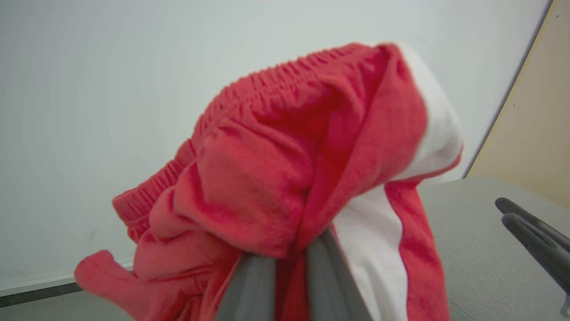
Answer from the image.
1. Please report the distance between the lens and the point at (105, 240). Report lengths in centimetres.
Somewhere near 55.2 cm.
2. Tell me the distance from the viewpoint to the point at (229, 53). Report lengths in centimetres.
I'd say 51.2 cm.
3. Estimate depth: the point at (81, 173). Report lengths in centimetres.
Looks like 46.8 cm.
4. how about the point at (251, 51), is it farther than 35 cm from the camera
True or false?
true
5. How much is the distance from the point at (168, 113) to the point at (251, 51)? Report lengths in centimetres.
It comes to 25.1 cm.
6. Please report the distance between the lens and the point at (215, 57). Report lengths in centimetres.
Somewhere near 50.3 cm.
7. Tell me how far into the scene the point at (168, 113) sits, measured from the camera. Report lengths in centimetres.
Around 50.4 cm.
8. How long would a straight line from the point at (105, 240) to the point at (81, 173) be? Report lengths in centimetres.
Roughly 19.5 cm.
